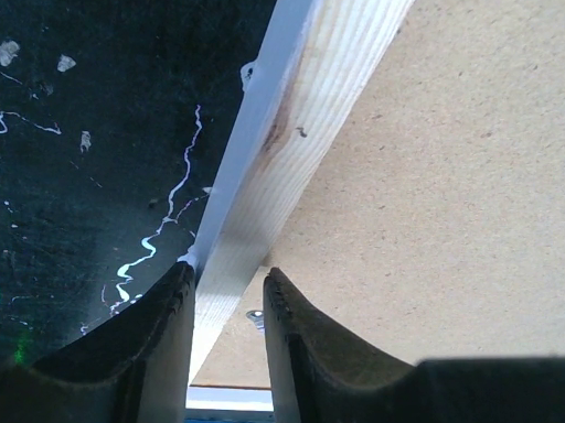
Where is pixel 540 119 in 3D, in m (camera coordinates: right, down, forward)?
(0.057, -0.020, 0.111)

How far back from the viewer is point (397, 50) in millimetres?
93

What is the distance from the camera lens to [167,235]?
0.508 feet

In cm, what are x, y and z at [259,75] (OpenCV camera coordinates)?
(-0.5, -2.9, 10.0)

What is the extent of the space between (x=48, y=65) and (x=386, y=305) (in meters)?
0.141

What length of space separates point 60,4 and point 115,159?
4.4cm

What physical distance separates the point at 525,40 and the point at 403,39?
0.078 ft

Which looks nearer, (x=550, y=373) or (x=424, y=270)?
(x=550, y=373)

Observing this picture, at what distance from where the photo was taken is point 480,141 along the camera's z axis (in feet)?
0.379

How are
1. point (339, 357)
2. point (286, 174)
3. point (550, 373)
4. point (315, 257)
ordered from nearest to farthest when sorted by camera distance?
point (550, 373) < point (339, 357) < point (286, 174) < point (315, 257)

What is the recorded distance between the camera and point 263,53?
99 millimetres

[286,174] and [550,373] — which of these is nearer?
[550,373]

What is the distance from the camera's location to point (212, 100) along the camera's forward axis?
0.111m

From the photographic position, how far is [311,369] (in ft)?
0.230

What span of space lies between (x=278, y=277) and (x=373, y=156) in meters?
0.040

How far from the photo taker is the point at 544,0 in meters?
0.088

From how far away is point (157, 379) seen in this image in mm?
77

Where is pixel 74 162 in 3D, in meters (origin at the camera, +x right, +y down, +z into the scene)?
(-0.056, -0.013, 0.123)

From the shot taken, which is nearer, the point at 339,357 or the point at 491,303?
the point at 339,357

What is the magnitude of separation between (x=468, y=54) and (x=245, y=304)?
0.116 m

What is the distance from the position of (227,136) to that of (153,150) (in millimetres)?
20

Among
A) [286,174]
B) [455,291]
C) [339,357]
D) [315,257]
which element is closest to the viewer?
[339,357]

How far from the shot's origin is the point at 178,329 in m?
0.104
